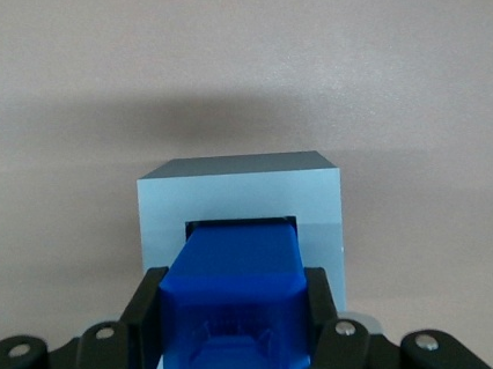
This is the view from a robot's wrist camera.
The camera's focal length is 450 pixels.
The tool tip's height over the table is 122 mm.
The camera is 275 mm above the table.
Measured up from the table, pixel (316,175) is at 83 mm.
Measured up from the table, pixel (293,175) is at 83 mm.
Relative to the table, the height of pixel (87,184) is 0 mm.
